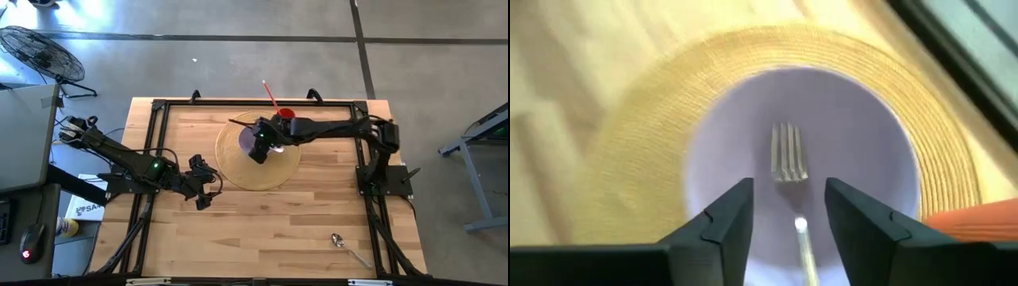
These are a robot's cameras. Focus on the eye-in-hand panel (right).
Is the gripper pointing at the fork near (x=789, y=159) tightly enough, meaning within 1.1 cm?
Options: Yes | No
No
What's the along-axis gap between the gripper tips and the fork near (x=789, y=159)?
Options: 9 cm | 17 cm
9 cm
